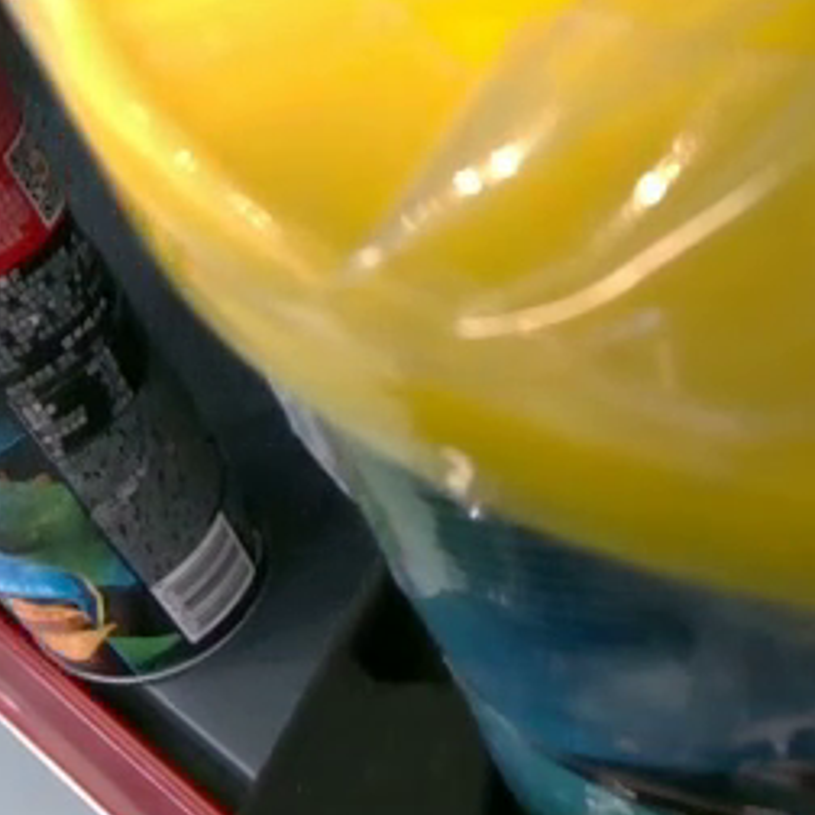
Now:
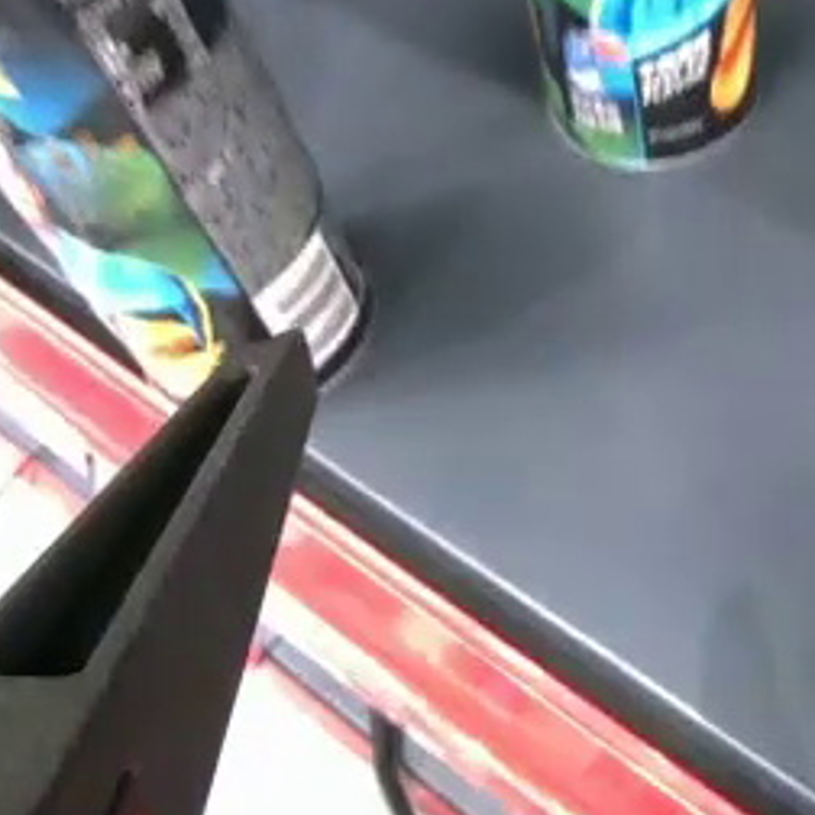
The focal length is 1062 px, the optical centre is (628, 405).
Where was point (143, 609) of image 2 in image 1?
on the gripper
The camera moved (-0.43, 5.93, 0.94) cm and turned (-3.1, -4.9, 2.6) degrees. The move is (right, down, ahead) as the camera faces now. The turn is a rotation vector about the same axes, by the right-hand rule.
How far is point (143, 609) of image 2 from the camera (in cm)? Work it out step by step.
In image 1: it moves with the camera, so can't triangulate
Depth by eye ≈ 8.3 cm
